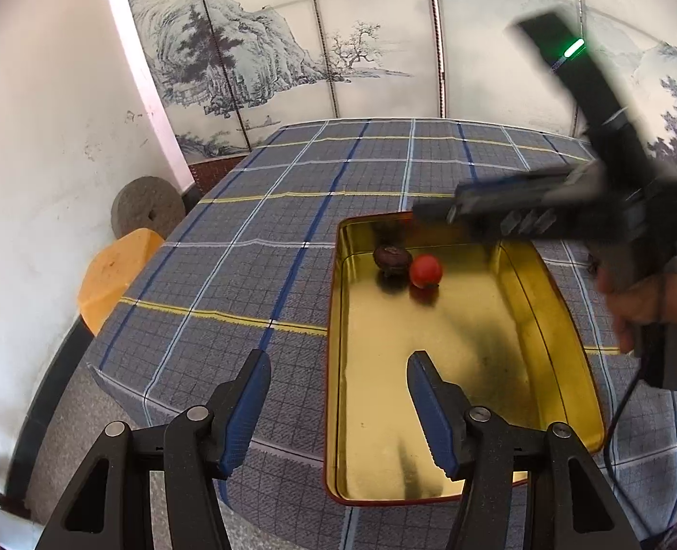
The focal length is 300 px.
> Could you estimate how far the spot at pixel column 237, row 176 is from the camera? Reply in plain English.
The spot at pixel column 237, row 176 sits about 51.8 cm away.
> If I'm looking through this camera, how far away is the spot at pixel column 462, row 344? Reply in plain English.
That's 22.3 cm.
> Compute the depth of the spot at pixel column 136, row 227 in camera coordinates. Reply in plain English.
The depth is 128.3 cm.
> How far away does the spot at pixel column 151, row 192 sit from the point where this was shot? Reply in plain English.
Roughly 134.8 cm from the viewpoint.
